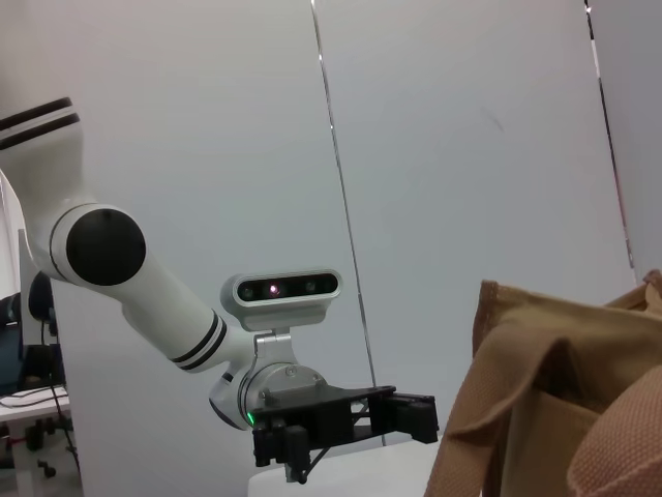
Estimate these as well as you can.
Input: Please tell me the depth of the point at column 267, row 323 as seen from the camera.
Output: approx. 535 millimeters
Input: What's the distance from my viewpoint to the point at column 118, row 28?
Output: approx. 803 millimeters
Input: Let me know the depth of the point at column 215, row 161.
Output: approx. 822 millimeters
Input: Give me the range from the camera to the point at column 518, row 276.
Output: approx. 890 millimeters
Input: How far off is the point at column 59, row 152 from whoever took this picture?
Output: approx. 451 millimeters
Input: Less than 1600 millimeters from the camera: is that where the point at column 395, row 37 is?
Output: yes
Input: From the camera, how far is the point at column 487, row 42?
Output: approx. 883 millimeters
